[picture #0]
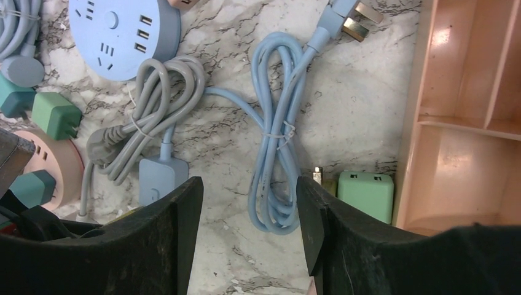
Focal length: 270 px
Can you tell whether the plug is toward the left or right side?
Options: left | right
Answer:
left
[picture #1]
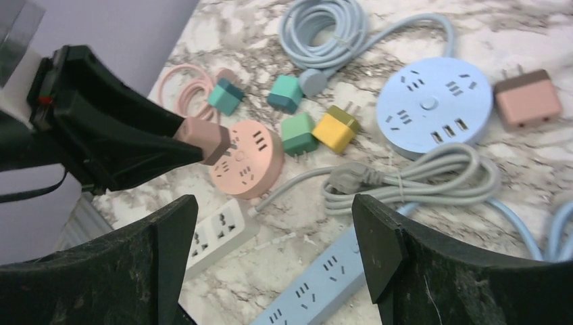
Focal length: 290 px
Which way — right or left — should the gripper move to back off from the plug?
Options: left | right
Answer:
left
